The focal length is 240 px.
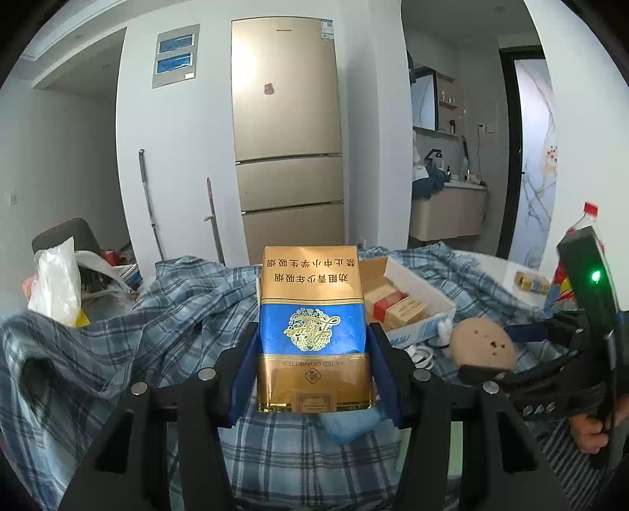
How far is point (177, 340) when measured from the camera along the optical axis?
0.272 meters

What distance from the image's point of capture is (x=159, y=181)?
1346mm

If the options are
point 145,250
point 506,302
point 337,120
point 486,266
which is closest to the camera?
point 506,302

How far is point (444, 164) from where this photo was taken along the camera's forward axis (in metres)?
1.798

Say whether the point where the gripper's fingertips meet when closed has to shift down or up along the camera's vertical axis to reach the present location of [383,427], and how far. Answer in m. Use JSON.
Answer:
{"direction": "down", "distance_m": 0.117}

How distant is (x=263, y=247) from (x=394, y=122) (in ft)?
3.410

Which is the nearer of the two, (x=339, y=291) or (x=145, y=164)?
(x=339, y=291)

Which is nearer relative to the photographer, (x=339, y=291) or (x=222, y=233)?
(x=339, y=291)

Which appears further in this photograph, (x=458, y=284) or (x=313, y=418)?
(x=458, y=284)

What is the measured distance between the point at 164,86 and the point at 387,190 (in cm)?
168.0

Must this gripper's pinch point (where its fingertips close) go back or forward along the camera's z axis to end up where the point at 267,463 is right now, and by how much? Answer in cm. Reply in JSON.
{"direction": "forward", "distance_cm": 2.1}

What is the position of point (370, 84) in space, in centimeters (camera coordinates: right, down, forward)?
(33.5, -107.9, 112.2)

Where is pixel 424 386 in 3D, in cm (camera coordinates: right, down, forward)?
(3.7, 4.1, 6.9)

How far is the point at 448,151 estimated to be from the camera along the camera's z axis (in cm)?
176.2

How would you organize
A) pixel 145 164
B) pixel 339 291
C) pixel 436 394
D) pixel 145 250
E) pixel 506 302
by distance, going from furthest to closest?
pixel 145 250, pixel 145 164, pixel 506 302, pixel 339 291, pixel 436 394

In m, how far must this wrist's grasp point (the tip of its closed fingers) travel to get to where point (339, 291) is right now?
0.028

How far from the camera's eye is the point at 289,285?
0.386 feet

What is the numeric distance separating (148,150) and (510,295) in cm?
192.4

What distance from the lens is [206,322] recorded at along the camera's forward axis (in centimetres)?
31.1

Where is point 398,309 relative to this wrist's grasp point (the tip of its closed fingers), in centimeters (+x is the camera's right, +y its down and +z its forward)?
(11.6, 2.6, 18.4)

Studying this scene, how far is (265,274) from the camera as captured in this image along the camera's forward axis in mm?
120

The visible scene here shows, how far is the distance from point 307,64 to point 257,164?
1.920 feet

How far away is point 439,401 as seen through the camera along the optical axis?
0.060 m

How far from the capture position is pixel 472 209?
5.028 feet

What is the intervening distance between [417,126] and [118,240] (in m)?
3.928

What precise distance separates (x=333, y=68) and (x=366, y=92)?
1.227 feet

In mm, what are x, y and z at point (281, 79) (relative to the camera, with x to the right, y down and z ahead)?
(-158, -883, 891)
